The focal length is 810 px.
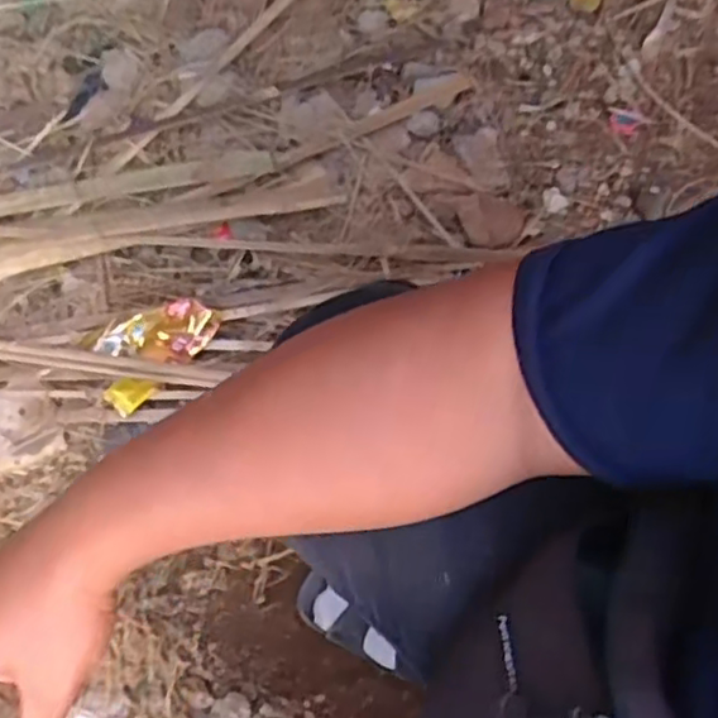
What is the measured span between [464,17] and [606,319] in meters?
0.860

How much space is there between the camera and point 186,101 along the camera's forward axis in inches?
38.55

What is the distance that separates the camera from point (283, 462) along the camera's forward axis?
0.363 m

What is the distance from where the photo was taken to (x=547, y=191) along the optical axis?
95.4cm

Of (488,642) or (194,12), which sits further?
(194,12)

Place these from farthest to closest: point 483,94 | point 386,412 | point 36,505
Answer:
point 483,94 > point 36,505 > point 386,412

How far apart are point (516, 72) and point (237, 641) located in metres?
0.760

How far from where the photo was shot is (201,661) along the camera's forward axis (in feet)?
2.508

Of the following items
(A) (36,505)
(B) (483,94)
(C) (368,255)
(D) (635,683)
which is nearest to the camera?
(D) (635,683)

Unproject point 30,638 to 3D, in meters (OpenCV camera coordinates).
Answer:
(-0.153, 0.131, 0.376)

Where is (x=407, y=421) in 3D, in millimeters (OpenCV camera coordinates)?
(21, 27, 353)

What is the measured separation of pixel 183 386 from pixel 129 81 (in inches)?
16.26

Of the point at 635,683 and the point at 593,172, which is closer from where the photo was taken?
the point at 635,683

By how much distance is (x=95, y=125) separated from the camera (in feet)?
3.191

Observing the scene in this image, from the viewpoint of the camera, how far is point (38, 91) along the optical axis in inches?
40.37

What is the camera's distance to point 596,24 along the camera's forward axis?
1060 mm

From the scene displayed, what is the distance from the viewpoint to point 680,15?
1085mm

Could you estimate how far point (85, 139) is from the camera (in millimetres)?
960

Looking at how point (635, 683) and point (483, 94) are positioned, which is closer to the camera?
point (635, 683)

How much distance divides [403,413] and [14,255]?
27.00 inches

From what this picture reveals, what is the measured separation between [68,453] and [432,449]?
586mm

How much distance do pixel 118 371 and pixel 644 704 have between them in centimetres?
67.7

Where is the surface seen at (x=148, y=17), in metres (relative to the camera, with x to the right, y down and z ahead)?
(-0.271, -0.440, 1.051)
